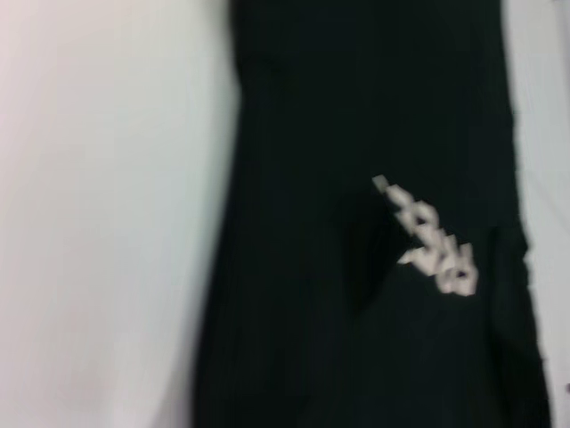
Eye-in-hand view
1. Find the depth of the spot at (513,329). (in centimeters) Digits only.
52.4
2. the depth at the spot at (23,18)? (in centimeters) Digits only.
19.2
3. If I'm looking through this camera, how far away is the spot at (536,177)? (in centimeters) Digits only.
66.2
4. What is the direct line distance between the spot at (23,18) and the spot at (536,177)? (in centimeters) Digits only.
61.9
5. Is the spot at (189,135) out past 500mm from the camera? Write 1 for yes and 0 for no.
0
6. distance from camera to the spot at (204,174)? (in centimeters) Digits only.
24.2
